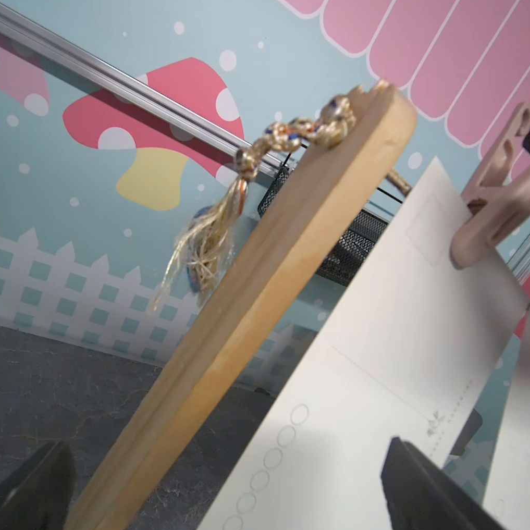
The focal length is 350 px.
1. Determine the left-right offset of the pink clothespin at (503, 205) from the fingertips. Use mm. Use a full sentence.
The arm's lateral step to align the jaws with the pink clothespin at (503, 205) is 107 mm to the right.
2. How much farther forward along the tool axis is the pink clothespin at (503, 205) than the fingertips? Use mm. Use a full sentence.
In the pointing direction, the distance still to close between the jaws and the pink clothespin at (503, 205) is 67 mm.
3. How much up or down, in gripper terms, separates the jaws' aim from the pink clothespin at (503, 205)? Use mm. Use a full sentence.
In end-effector coordinates, the vertical delta from the gripper's pointing axis to the pink clothespin at (503, 205) is 47 mm up.
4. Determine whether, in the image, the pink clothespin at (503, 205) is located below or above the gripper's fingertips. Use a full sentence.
In the image, the pink clothespin at (503, 205) is above the gripper's fingertips.
